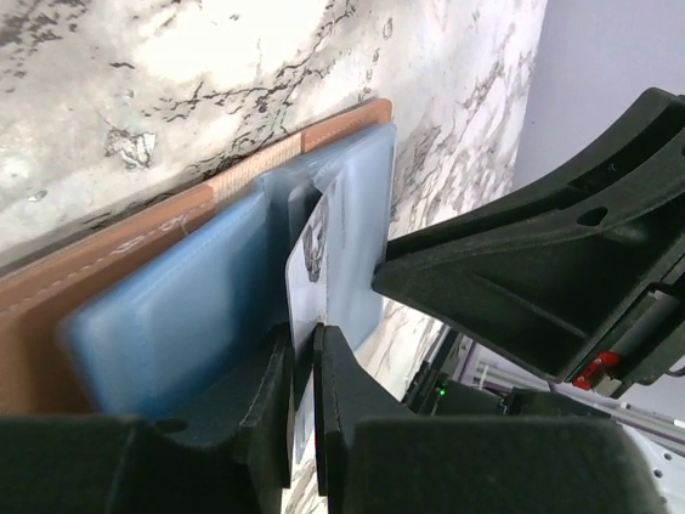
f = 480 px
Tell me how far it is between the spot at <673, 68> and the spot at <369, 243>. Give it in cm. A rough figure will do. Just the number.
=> 45
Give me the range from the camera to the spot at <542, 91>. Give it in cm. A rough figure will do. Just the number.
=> 53
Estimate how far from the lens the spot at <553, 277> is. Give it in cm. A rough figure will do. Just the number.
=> 17
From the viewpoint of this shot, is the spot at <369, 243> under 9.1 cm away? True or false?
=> false
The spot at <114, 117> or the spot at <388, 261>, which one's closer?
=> spot at <114, 117>
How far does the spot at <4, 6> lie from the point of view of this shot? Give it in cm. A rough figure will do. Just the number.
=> 7
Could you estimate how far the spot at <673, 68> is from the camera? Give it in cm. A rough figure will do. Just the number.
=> 47
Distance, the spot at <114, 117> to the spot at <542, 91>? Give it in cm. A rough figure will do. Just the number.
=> 53
